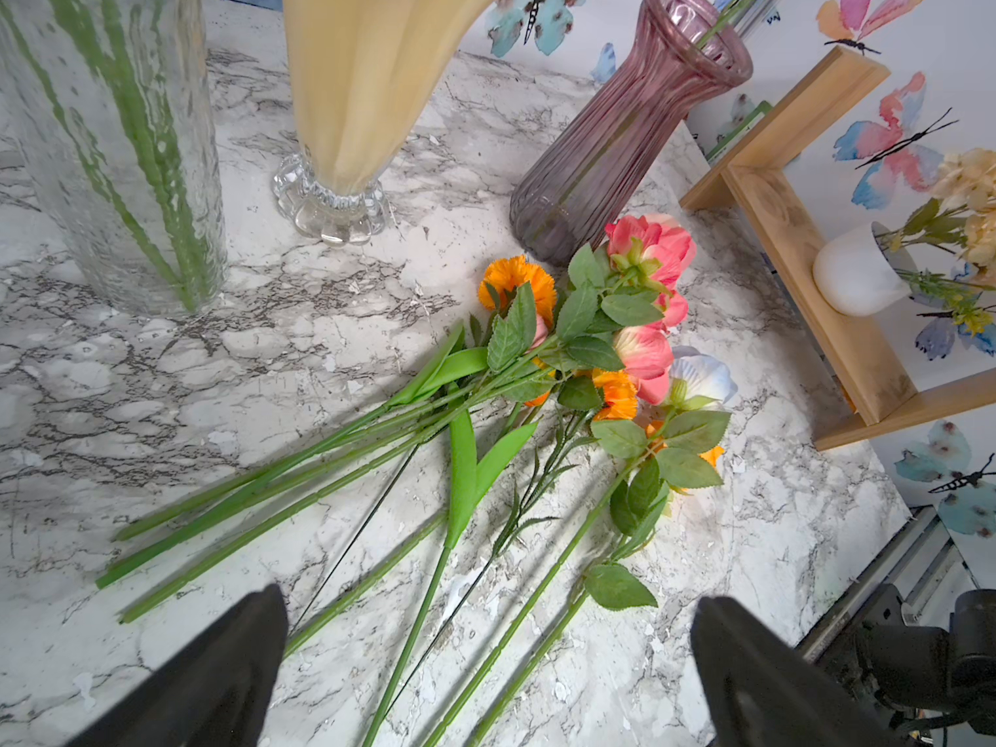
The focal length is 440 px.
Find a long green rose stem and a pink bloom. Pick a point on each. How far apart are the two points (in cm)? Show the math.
Long green rose stem: pixel (601, 506), depth ≈ 36.5 cm
Pink bloom: pixel (641, 345), depth ≈ 36.6 cm
Gap in the image plane ≈ 12.9 cm
Depth gap = 36.6 - 36.5 = 0.1 cm
Distance = √(gap in the image plane² + depth gap²) = √(12.9² + 0.1²) = 12.9 cm
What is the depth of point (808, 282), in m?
0.553
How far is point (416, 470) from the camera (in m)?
0.322
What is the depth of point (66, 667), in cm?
21.0
